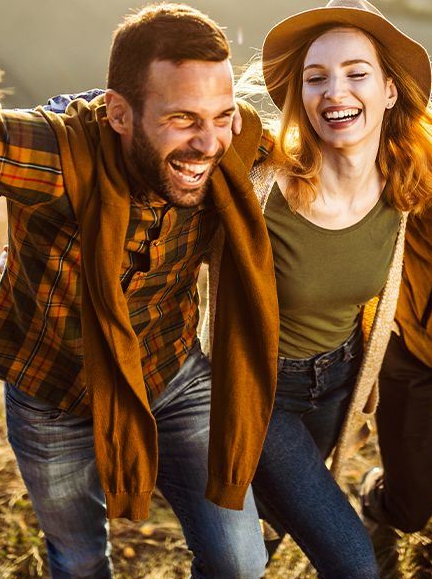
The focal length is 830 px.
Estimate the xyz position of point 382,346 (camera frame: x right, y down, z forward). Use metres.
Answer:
(0.58, 0.20, 2.90)

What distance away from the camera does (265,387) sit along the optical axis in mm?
2523

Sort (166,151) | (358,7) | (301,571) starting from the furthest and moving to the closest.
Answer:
1. (301,571)
2. (358,7)
3. (166,151)

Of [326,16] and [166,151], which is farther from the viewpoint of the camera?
[326,16]

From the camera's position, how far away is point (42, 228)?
2.32 m

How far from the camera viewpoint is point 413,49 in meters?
2.70

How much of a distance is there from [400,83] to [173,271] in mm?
1034

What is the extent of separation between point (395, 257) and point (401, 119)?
1.59 ft

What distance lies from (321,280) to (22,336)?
943 mm

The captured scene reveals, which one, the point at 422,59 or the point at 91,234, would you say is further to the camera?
the point at 422,59

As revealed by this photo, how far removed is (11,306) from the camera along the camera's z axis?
256cm

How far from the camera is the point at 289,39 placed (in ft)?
9.02

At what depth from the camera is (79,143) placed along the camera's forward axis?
2.16 metres

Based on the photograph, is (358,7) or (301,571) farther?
(301,571)

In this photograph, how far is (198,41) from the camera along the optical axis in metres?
2.10

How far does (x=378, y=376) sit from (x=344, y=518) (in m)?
0.76

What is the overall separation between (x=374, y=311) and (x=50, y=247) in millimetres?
1163

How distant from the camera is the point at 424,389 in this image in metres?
3.08

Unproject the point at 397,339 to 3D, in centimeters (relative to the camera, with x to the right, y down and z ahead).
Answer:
(69, 19, 319)

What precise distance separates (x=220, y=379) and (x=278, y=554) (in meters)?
1.30

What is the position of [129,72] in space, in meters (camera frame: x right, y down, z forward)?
(-0.22, -0.56, 2.13)

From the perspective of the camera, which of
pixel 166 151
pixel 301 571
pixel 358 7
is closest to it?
pixel 166 151

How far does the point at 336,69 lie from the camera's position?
8.65ft
